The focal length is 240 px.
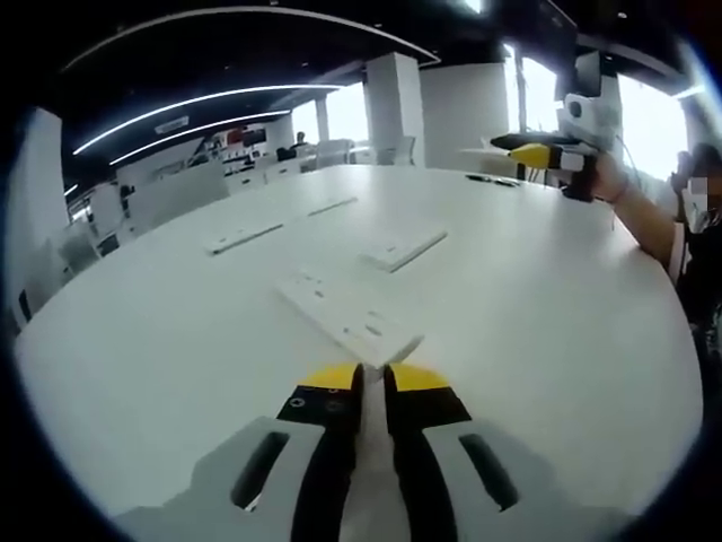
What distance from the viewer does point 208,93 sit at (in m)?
3.17

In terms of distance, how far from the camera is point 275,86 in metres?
4.11

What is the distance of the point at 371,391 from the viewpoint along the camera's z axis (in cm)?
12.0

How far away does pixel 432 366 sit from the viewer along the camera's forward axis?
0.439 ft

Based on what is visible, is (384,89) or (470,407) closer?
(470,407)

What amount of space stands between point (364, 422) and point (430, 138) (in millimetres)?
5464

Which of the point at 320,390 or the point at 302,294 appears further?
the point at 302,294

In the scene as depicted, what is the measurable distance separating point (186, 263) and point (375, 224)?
0.32 m

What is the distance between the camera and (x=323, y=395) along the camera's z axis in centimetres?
8.3

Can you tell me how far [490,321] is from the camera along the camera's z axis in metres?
0.16

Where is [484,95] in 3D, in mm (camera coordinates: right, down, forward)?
(2273, -3439, 3555)

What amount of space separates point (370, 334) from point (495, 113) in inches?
205.63

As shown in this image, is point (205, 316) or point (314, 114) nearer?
point (205, 316)

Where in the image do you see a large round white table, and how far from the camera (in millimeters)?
(542, 304), 166 millimeters

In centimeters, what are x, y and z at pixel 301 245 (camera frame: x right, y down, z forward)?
(-9.3, -2.6, 30.7)

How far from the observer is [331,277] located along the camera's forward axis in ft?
0.76

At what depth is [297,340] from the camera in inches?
6.38
